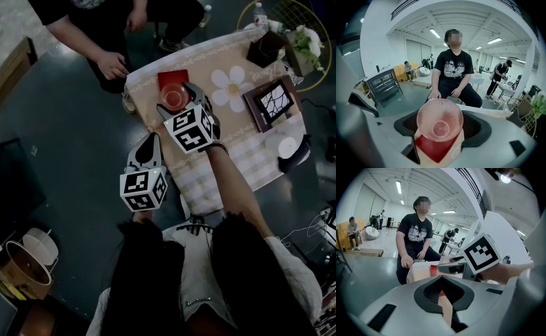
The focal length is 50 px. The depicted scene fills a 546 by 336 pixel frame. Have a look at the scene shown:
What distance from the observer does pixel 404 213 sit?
3.21 metres

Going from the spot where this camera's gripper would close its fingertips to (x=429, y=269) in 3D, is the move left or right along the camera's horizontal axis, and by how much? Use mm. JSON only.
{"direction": "left", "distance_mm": 80}

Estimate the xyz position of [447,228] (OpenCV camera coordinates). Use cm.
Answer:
(67.0, -274.1, 544.4)

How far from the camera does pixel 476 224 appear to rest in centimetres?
207.4

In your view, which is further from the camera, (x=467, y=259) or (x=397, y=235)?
(x=397, y=235)

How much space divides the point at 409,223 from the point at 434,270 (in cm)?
57.3

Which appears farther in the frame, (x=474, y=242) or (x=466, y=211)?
(x=466, y=211)

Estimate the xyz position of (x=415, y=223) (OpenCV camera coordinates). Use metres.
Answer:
(-0.315, -0.336, 0.514)

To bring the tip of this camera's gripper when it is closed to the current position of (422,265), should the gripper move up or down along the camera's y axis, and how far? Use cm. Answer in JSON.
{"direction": "down", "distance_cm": 4.0}

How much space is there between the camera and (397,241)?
0.39 m

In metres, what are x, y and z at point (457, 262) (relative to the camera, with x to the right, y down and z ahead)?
(0.046, 0.030, 0.135)

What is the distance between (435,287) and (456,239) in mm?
5932

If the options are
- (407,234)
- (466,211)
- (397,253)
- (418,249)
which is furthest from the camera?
(466,211)

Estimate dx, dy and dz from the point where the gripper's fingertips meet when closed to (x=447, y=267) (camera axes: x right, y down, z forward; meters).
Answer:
(0.013, -0.003, 0.038)

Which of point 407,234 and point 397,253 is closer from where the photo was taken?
point 407,234

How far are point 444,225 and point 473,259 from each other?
6.12 metres

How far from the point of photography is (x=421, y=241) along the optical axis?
657mm

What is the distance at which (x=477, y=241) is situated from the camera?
0.08 m

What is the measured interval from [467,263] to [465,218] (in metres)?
3.96

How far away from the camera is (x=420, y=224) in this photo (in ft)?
1.87

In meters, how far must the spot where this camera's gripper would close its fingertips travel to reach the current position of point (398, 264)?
0.45

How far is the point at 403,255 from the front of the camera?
0.37 meters

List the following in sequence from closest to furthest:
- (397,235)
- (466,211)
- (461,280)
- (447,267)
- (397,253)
1. (461,280)
2. (447,267)
3. (397,235)
4. (397,253)
5. (466,211)

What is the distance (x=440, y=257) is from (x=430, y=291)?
0.70 meters

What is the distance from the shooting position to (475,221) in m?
2.06

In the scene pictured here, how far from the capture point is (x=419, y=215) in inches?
20.60
